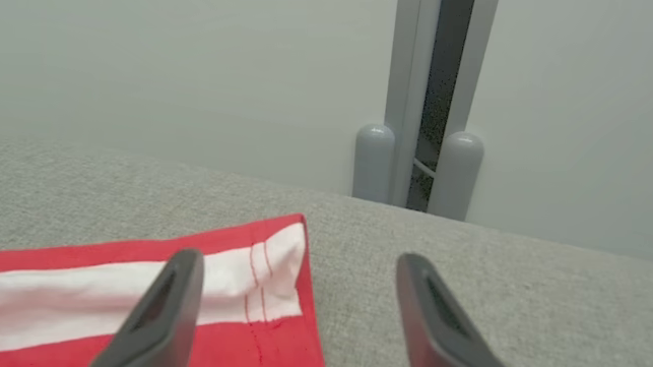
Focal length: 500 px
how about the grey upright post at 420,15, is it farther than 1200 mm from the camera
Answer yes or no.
no

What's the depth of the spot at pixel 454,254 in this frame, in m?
0.169 m

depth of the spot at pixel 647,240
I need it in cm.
53.4 cm

